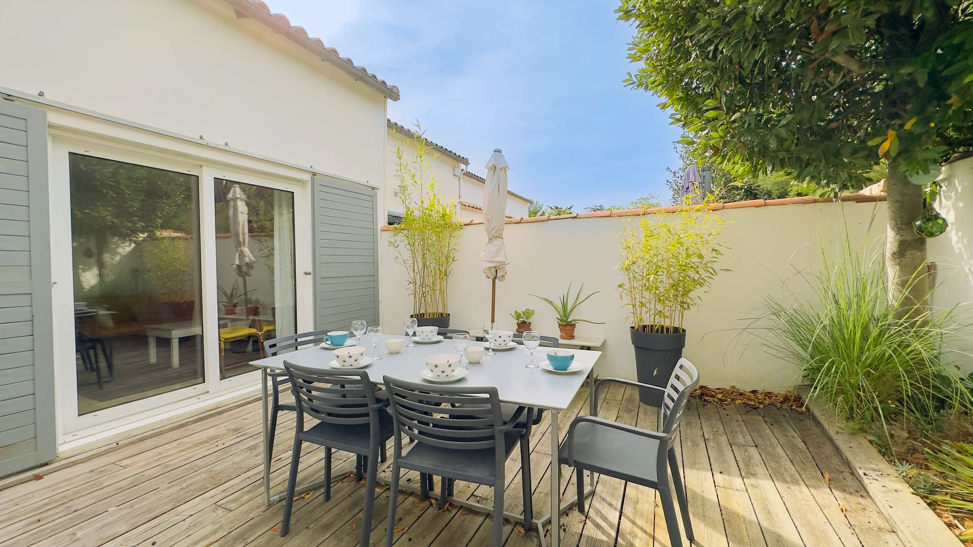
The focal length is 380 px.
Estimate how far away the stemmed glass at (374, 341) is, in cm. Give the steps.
Opposite edges: (373, 326), (376, 359)
Physical size: about 22.2 cm
Apparent size = sqrt((376 - 373)^2 + (359 - 326)^2) = 33 px
Depth = focal length * physical size / apparent size = 380 * 22.2 / 33 = 255.6 cm
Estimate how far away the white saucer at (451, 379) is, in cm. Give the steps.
Opposite edges: (420, 376), (468, 374)
Physical size: about 21.8 cm
Apparent size = sqrt((468 - 420)^2 + (376 - 374)^2) = 48 px
Depth = focal length * physical size / apparent size = 380 * 21.8 / 48 = 172.6 cm
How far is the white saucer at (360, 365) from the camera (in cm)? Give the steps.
Opposite edges: (328, 365), (374, 360)
Physical size: about 23.9 cm
Apparent size = sqrt((374 - 328)^2 + (365 - 360)^2) = 46 px
Depth = focal length * physical size / apparent size = 380 * 23.9 / 46 = 197.4 cm
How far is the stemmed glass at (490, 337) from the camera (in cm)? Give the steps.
Opposite edges: (489, 322), (491, 355)
Physical size: about 20.0 cm
Apparent size = sqrt((491 - 489)^2 + (355 - 322)^2) = 33 px
Depth = focal length * physical size / apparent size = 380 * 20.0 / 33 = 230.3 cm
